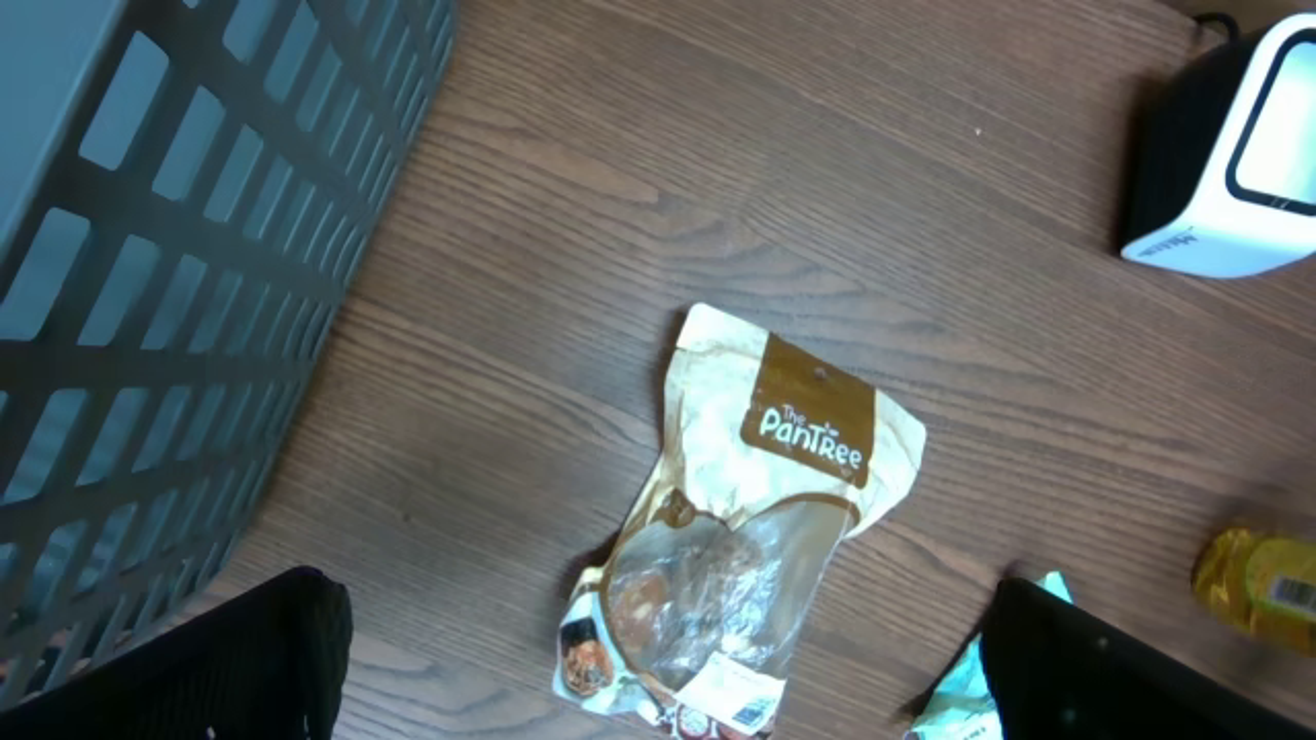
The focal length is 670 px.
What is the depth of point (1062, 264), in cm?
40.9
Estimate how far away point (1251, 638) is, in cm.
41.5
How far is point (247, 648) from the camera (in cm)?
7.6
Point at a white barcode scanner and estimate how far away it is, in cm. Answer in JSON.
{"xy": [1222, 198], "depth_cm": 35.3}
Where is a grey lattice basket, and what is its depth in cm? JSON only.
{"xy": [212, 116], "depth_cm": 16.3}
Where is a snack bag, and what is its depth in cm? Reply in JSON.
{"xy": [792, 449], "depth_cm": 33.1}
